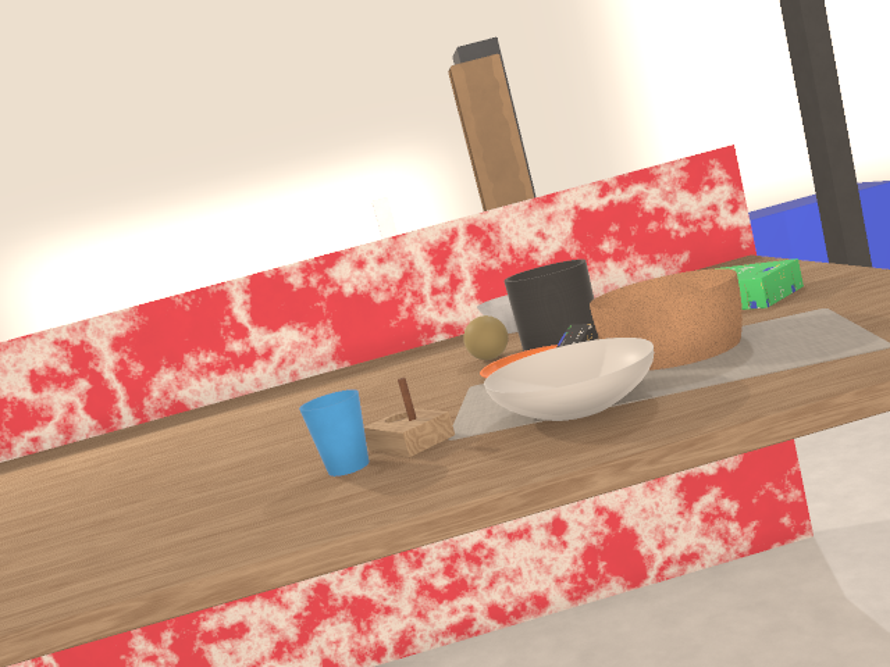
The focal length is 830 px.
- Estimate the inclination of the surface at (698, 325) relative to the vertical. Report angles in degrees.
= 6
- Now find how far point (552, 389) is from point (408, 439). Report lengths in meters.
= 0.180
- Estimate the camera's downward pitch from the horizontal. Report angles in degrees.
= 9
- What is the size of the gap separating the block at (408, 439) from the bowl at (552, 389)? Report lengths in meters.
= 0.052
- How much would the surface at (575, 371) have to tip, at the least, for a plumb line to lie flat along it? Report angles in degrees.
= 50
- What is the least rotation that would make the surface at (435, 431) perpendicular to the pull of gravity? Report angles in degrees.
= 90
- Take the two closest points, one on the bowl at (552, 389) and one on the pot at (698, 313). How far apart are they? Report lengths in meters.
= 0.020
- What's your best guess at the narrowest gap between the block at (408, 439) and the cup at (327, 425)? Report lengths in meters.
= 0.015
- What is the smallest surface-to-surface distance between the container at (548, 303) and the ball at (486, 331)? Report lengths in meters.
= 0.016
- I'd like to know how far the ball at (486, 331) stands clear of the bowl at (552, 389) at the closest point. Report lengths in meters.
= 0.266
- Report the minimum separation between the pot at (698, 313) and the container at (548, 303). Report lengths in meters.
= 0.106
